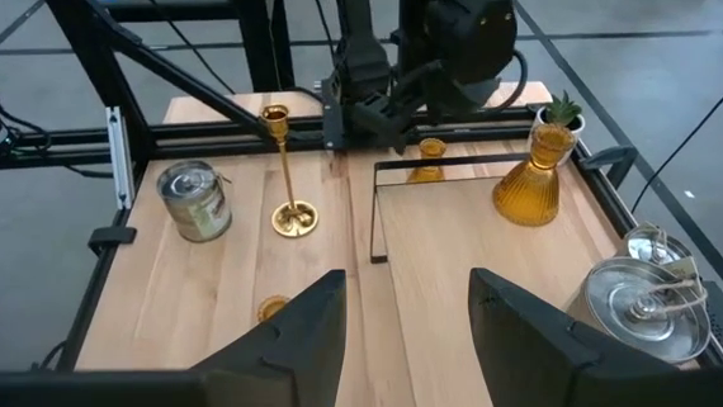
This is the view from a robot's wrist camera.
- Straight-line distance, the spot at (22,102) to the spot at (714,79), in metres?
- 4.08 m.
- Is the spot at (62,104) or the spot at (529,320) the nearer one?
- The spot at (529,320).
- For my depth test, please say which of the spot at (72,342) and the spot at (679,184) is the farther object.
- The spot at (679,184).
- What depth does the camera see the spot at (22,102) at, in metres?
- 2.36 m.
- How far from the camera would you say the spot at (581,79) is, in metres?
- 2.48 m.
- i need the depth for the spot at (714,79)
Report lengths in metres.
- 2.46 m.
